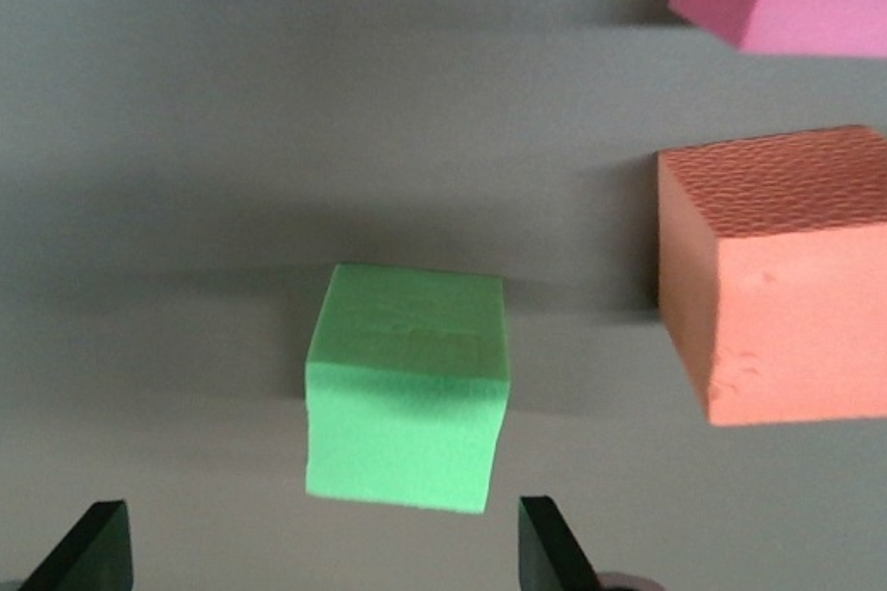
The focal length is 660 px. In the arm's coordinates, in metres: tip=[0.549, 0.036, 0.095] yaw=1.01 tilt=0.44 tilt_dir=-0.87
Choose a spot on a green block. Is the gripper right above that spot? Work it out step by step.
Green block: pixel (409, 364)
Spot straight below the gripper: (351, 397)
Gap right in the image: about 0.016 m
Gap up in the image: about 0.010 m
Image right, in the arm's axes = (cos(yaw), sin(yaw)) = (cos(1.01), sin(1.01)) = (0.532, 0.847)
Image up, in the arm's axes = (-sin(yaw), cos(yaw)) = (-0.847, 0.532)
Move = gap right * image right + gap up * image up = 0.016 * (0.532, 0.847) + 0.010 * (-0.847, 0.532) = (0.000, 0.019) m
Goal = tip + move = (0.549, 0.036) + (0.000, 0.019) = (0.549, 0.055) m
Length of the move = sqrt(0.000^2 + 0.019^2) = 0.019 m
Lined up (within 0.02 m)? 0.019 < 0.02, so yes
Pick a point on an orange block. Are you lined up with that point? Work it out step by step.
Orange block: pixel (785, 229)
Spot straight below the gripper: (351, 397)
Gap right in the image: about 0.107 m
Gap up in the image: about 0.060 m
Image right, in the arm's axes = (cos(yaw), sin(yaw)) = (cos(1.01), sin(1.01)) = (0.532, 0.847)
Image up, in the arm's axes = (-sin(yaw), cos(yaw)) = (-0.847, 0.532)
Move = gap right * image right + gap up * image up = 0.107 * (0.532, 0.847) + 0.060 * (-0.847, 0.532) = (0.006, 0.123) m
Goal = tip + move = (0.549, 0.036) + (0.006, 0.123) = (0.555, 0.159) m
Length of the move = sqrt(0.006^2 + 0.123^2) = 0.123 m
Lined up (within 0.02 m)? 0.123 >= 0.02, so no
